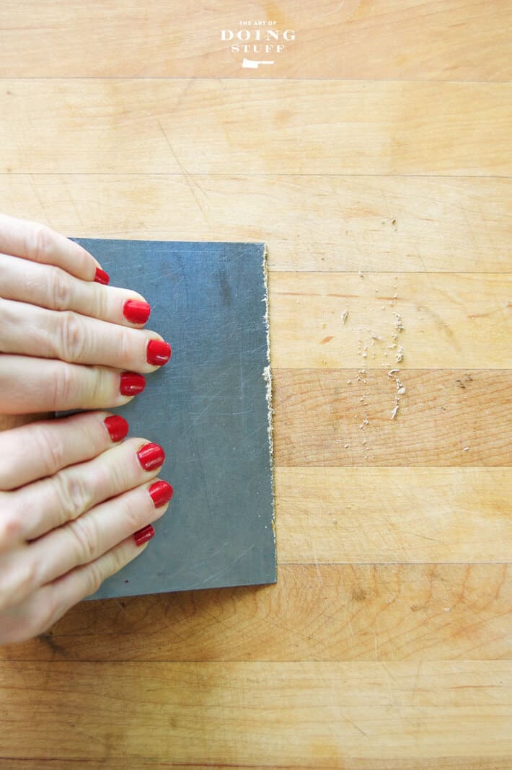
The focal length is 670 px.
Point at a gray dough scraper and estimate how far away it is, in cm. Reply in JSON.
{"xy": [203, 414], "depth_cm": 28.6}
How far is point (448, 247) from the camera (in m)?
0.304
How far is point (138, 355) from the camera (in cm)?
26.9
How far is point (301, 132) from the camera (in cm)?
30.3
